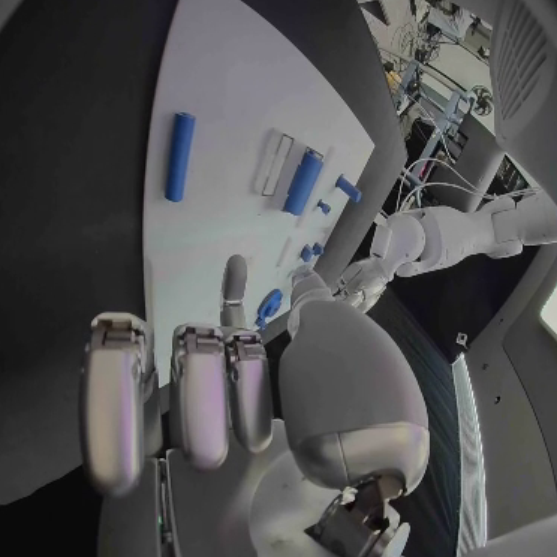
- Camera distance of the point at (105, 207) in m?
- 0.107 m
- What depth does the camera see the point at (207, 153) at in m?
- 0.148 m
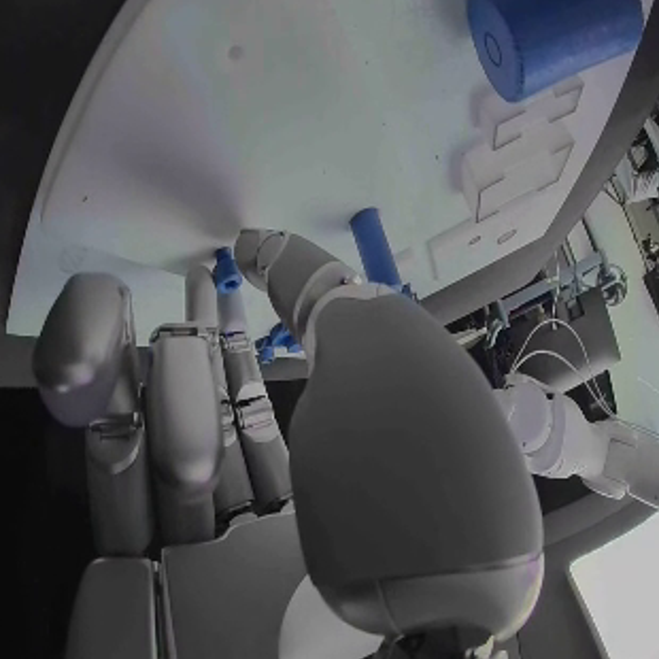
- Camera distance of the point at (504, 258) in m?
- 0.367 m
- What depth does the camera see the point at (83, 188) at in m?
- 0.061 m
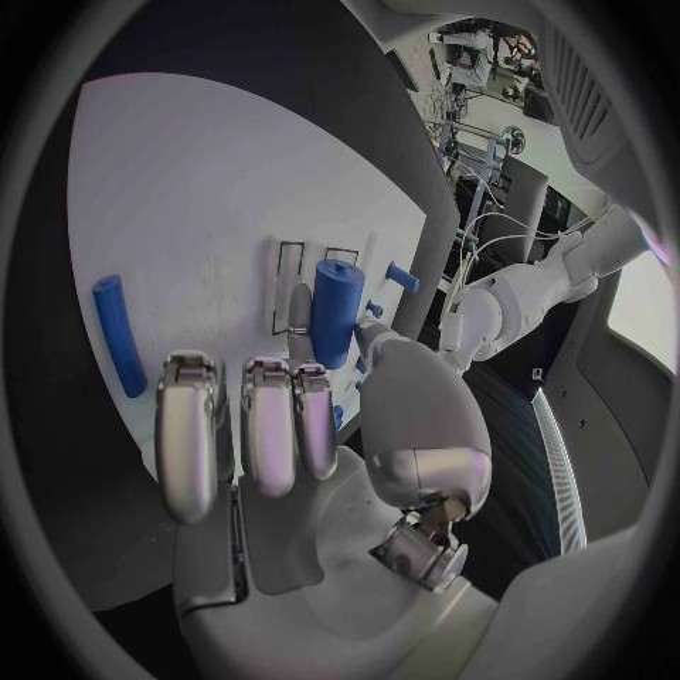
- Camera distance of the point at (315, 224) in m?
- 0.136 m
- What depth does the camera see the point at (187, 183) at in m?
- 0.065 m
